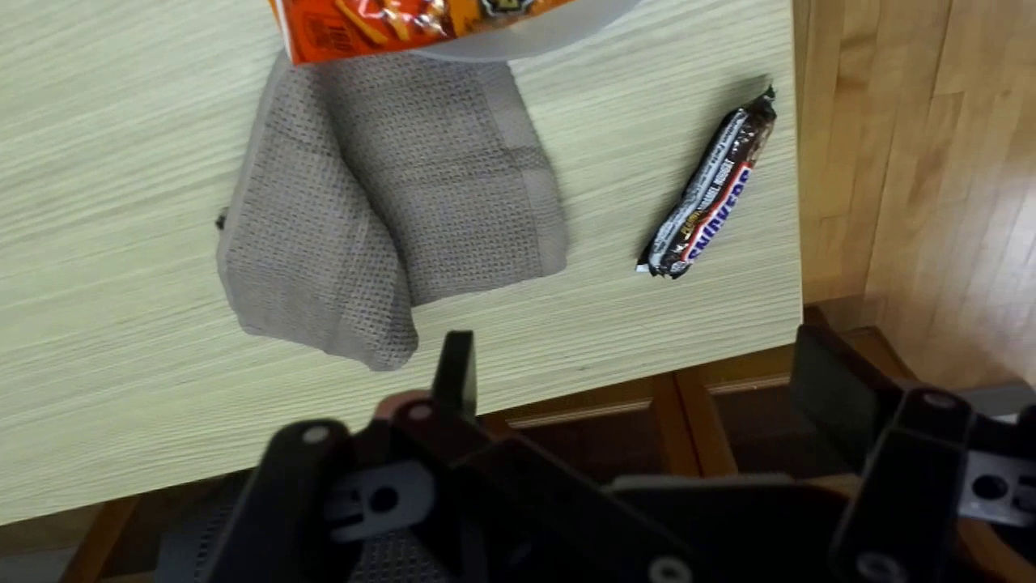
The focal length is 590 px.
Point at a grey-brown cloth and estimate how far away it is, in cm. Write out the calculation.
Pixel: (393, 213)
Opposite edges: (233, 196), (564, 228)
Span in the image = √((564 − 233)² + (228 − 196)²) = 333 px
Physical span ≈ 19.7 cm
Distance from the camera = focal length × physical span ÷ span in the image = 590 × 19.7 ÷ 333 = 34.9 cm
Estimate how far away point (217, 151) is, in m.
0.372
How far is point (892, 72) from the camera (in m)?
0.985
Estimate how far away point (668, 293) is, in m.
0.429
